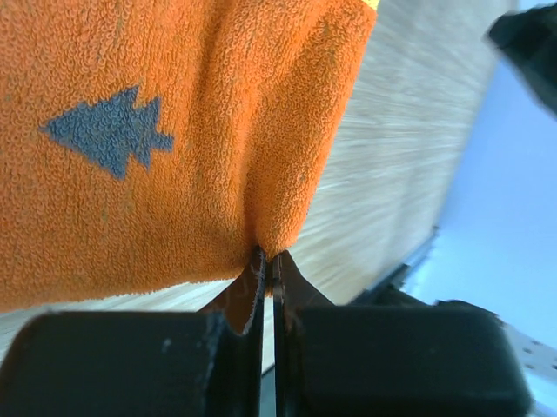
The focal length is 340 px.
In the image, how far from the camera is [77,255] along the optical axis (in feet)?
0.374

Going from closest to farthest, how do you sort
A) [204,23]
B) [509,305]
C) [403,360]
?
[403,360], [204,23], [509,305]

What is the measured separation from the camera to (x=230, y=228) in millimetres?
143

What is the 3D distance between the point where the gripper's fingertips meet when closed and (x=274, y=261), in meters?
0.023

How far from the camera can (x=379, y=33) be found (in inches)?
9.12

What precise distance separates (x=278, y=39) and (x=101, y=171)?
0.075m

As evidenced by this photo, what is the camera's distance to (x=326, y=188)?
256mm

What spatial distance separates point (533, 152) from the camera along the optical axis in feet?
1.977

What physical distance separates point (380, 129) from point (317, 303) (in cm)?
24.3

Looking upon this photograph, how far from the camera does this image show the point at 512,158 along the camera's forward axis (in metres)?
0.622

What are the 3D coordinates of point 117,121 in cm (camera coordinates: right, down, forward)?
(-5.3, -2.9, 11.0)

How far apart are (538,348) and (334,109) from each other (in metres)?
0.427

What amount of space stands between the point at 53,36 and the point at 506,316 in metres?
0.832

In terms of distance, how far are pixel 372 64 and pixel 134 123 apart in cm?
18.6

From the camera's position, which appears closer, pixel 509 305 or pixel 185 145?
pixel 185 145

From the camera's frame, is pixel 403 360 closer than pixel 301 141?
Yes

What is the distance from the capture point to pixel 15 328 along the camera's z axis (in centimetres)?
11.5

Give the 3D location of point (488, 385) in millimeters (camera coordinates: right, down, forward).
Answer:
(19, 16, 30)

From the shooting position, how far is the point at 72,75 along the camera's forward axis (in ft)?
0.316

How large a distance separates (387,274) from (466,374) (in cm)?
51.8

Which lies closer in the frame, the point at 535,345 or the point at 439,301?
the point at 535,345

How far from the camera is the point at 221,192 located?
13.6 cm

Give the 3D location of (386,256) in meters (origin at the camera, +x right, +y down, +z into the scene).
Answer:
(0.150, 0.065, 0.475)

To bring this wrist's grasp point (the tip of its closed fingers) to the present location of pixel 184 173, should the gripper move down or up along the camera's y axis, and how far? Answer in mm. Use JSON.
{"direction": "up", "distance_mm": 32}

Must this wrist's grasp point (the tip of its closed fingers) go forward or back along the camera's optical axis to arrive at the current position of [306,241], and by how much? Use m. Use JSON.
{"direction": "forward", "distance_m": 0.114}

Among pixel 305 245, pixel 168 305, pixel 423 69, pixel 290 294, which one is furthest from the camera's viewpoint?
pixel 423 69

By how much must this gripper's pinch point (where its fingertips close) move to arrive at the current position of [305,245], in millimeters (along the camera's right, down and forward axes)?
(24, 9, 115)
